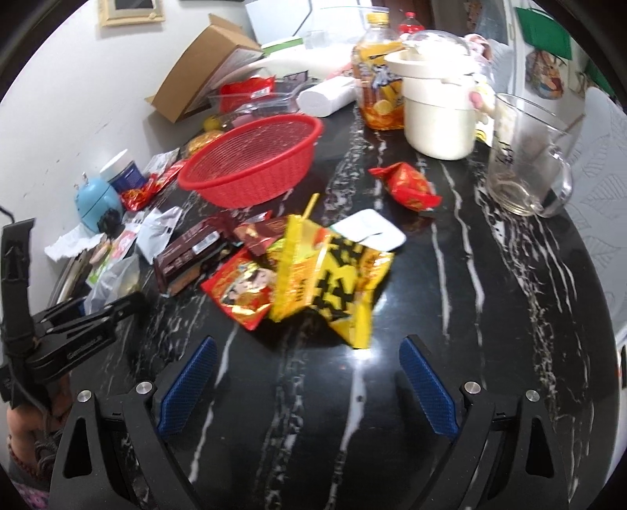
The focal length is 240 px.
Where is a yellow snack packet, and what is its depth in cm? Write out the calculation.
Location: (327, 273)
Opposite edges: (278, 268), (373, 294)
Size in pixels = √((373 - 278)² + (294 - 268)²) = 98 px
True size ≈ 6.2 cm
Distance from the camera = focal length × true size / size in pixels = 240 × 6.2 / 98 = 15.2 cm
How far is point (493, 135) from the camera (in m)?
0.152
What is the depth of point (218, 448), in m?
0.120
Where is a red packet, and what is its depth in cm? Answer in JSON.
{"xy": [408, 186], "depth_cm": 18.2}
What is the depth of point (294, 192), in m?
0.261
